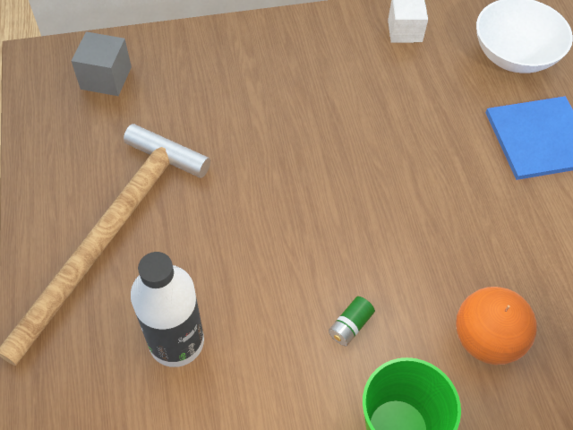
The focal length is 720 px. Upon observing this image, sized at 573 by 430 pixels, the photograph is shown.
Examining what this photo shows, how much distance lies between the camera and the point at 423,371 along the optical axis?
27.07 inches

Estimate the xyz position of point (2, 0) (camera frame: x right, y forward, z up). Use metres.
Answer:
(-0.931, 2.346, 0.702)

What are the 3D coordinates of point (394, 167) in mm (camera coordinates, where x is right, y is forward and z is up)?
(134, 901, 60)

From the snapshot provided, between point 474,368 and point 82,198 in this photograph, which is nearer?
point 474,368

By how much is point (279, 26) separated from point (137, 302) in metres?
0.524

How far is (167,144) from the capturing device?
87.9 cm

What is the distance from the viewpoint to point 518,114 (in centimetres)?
93.9

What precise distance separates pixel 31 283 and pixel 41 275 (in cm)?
1.4

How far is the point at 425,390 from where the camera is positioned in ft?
2.315

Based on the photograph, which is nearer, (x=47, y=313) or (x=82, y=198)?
(x=47, y=313)

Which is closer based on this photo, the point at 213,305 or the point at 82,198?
the point at 213,305

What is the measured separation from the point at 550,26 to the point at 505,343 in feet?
1.652

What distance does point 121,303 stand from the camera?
0.795 m

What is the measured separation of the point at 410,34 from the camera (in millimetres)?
1001

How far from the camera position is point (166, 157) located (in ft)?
2.874

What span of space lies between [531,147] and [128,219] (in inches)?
19.95

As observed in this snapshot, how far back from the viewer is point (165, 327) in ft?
2.195

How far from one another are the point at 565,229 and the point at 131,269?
0.510 m

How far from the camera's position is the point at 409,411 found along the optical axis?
73.5 centimetres

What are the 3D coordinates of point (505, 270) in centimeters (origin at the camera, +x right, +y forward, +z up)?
(25.0, 82.8, -6.3)

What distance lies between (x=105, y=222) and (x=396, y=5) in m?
0.494
